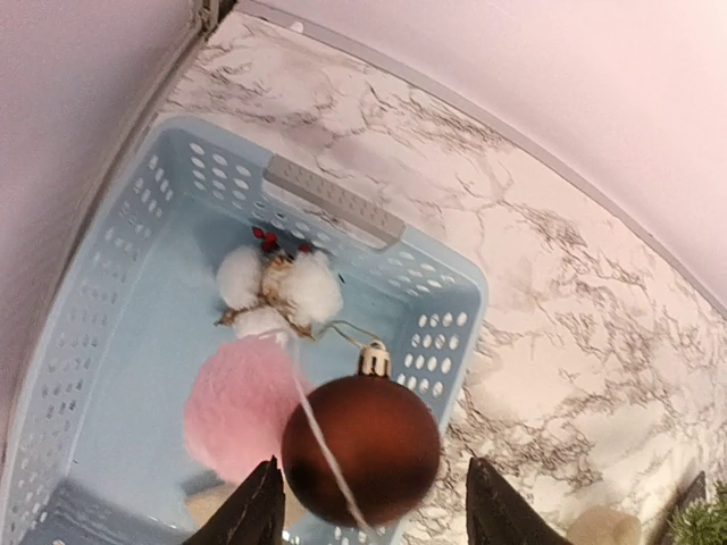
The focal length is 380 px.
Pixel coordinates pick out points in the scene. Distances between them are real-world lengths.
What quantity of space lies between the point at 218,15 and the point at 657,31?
395mm

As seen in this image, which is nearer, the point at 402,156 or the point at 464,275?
the point at 464,275

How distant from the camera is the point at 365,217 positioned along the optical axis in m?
0.200

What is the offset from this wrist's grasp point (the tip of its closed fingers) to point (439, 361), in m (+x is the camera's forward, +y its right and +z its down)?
(0.135, 0.041, -0.004)

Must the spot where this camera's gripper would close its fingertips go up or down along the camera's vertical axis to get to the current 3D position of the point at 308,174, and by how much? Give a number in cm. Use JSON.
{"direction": "up", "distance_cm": 10.8}

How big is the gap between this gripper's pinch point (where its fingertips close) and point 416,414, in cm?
2.1

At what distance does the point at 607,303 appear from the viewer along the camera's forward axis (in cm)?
38.6

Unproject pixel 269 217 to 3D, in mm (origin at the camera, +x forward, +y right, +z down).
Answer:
(237, -65, -40)

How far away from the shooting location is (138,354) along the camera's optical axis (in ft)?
0.717

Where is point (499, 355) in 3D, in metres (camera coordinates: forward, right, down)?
(0.319, 0.112, 0.066)

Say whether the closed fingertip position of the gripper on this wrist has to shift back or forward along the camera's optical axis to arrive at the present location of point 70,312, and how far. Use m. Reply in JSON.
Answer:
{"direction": "forward", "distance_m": 0.060}

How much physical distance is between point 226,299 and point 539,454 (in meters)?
0.313

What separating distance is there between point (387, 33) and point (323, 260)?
0.803 feet

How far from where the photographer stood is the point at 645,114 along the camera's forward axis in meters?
0.296

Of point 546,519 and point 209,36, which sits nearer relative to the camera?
point 209,36

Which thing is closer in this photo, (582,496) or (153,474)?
(153,474)

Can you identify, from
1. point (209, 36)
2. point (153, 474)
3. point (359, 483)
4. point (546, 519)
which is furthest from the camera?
point (546, 519)

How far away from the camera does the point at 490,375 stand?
0.313 metres

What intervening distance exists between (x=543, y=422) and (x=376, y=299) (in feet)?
0.688

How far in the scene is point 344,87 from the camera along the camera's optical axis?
0.305 m

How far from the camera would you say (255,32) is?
0.930ft

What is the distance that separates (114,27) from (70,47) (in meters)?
0.048

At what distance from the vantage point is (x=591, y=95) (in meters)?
0.308

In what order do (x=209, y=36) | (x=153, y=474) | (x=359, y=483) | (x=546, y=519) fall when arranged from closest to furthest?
(x=359, y=483), (x=153, y=474), (x=209, y=36), (x=546, y=519)

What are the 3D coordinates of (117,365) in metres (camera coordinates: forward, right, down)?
(0.212, -0.168, 0.056)

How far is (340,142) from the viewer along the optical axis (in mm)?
296

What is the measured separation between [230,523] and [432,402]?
0.165m
